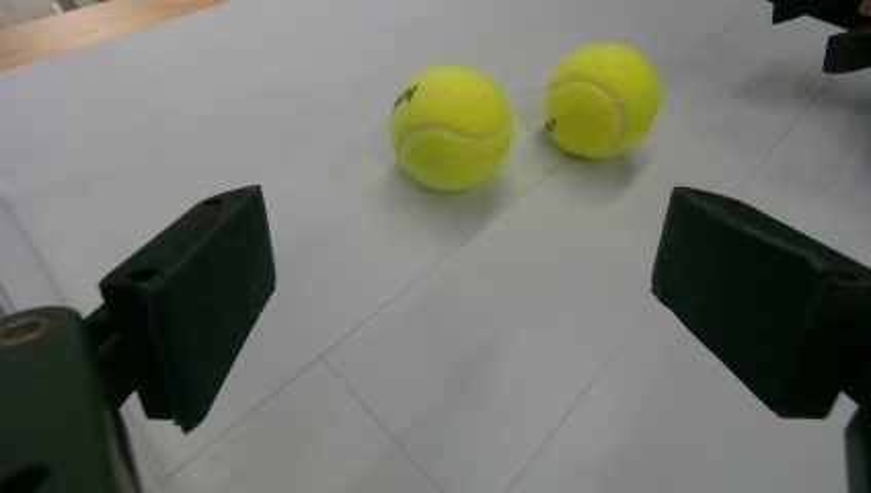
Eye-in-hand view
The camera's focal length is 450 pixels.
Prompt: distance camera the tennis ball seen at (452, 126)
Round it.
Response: 21 cm

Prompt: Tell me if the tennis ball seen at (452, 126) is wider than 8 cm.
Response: no

